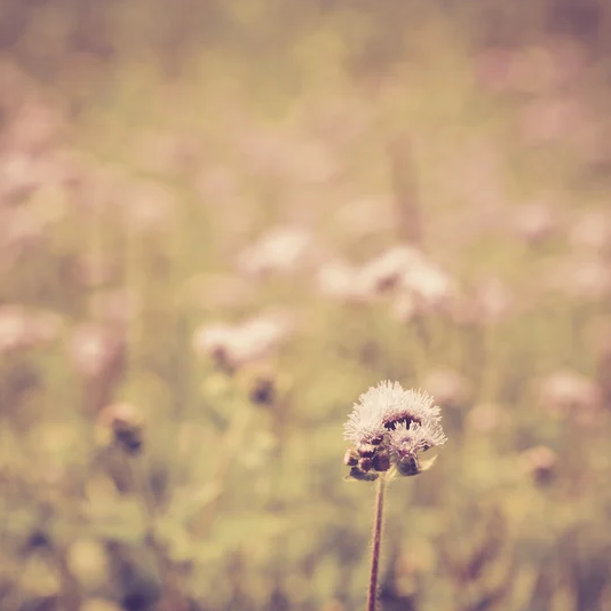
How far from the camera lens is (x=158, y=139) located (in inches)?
176

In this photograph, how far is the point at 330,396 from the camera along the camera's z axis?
250 centimetres

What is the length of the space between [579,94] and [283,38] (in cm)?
354

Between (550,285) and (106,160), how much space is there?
3.43m

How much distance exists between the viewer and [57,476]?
2222 mm

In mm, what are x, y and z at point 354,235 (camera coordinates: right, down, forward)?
(267, -388, 3654)

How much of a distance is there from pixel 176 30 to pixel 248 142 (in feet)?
12.1

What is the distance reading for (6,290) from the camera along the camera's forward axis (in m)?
3.48

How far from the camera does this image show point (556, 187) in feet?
16.7

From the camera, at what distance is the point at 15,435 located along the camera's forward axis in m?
2.31

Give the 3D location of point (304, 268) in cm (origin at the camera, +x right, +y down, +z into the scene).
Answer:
(0, -19, 330)

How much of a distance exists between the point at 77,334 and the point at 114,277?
78 cm

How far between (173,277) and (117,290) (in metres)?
0.40

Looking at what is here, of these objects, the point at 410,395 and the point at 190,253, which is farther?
the point at 190,253

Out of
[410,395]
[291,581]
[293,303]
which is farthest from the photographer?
[293,303]

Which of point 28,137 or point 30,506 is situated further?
point 28,137

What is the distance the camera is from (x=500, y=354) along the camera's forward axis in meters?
3.08

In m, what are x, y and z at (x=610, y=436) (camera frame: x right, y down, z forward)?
(1.13, 0.49, 2.48)

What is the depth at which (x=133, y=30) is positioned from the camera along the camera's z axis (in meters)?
7.74

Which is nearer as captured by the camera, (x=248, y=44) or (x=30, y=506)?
(x=30, y=506)

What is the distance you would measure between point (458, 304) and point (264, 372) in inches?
39.5

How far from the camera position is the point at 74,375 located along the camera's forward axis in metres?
2.86

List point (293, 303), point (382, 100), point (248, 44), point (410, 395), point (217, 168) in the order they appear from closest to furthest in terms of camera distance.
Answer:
point (410, 395), point (293, 303), point (217, 168), point (382, 100), point (248, 44)
